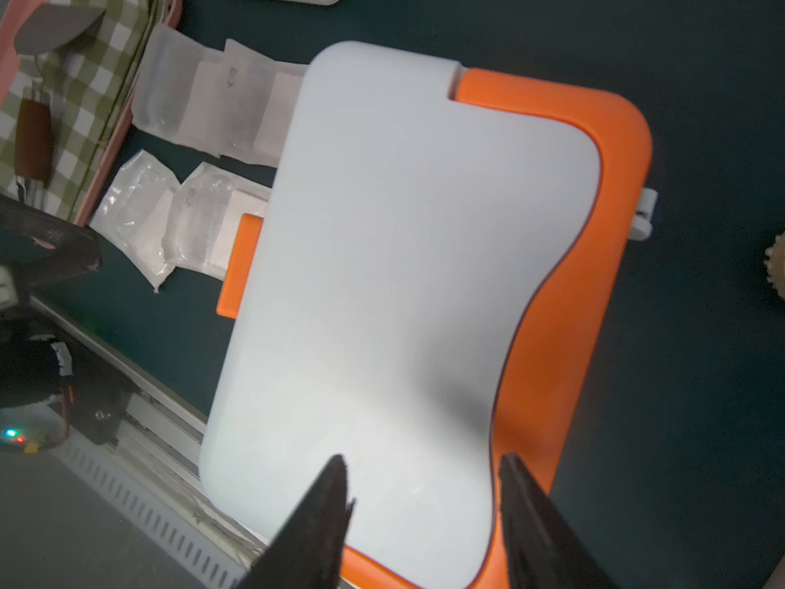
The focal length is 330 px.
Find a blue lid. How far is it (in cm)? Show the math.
Position in the image: (395, 255)
Edges: (249, 272), (586, 370)
Span in the image = √((586 - 249)² + (370 - 272)²) = 351 px
Actual span ≈ 14.9 cm
Distance from the camera = focal length · actual span / span in the image = 330 · 14.9 / 351 = 14.0 cm
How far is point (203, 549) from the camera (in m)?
0.330
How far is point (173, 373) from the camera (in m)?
0.347
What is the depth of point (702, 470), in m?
0.245
